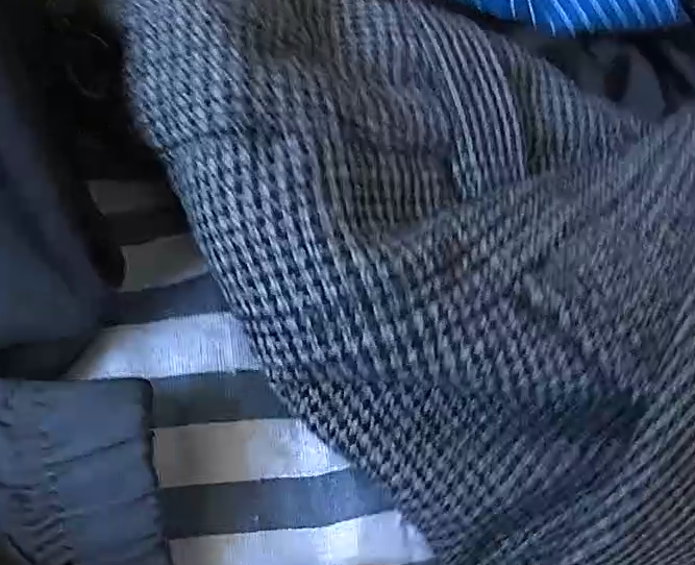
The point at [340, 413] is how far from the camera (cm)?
9.8 cm.
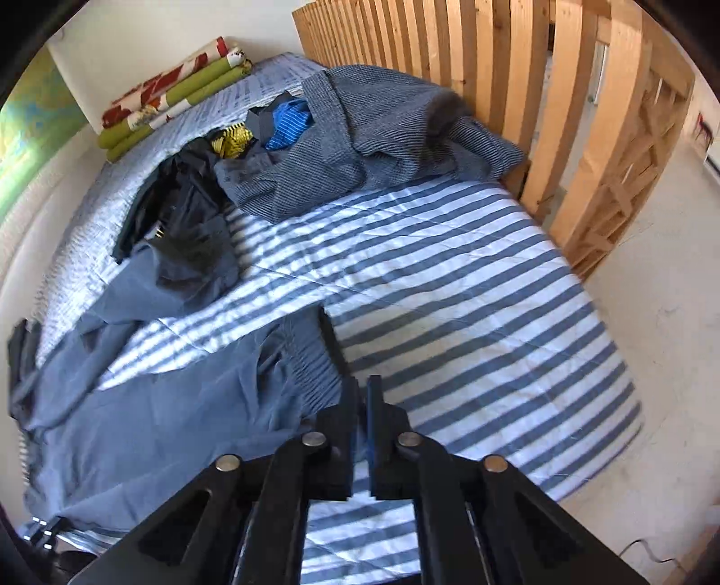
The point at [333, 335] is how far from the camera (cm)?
21.3 cm.
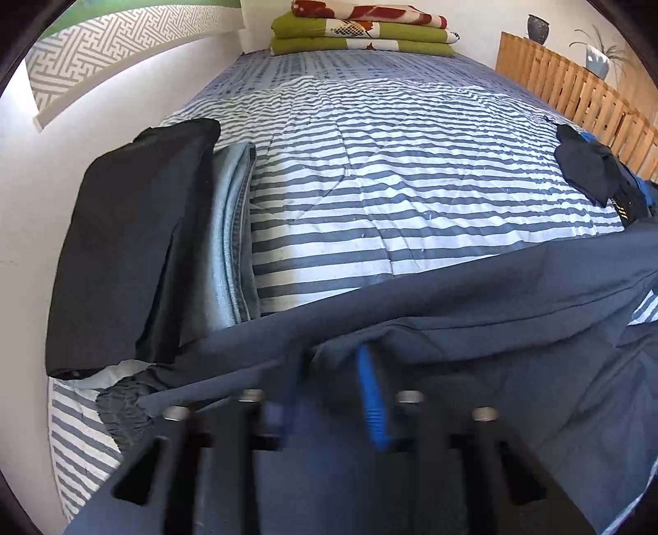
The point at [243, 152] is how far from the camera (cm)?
23.0 cm.
